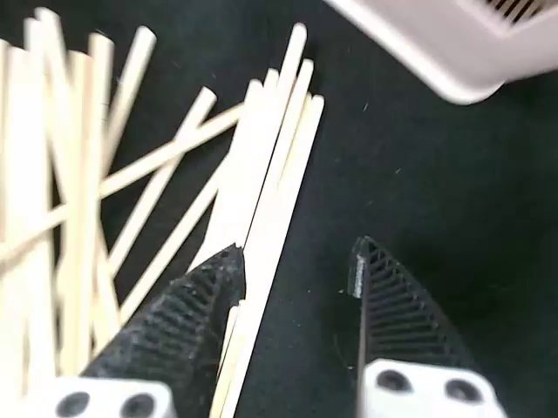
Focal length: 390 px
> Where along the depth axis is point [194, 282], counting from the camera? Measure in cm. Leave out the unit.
11.5
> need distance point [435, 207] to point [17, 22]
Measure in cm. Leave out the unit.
20.6
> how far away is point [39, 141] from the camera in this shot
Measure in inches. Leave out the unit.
7.0
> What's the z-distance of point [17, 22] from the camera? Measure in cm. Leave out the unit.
17.6
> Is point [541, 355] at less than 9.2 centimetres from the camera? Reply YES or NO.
NO.
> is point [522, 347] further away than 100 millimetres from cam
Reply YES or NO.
YES.
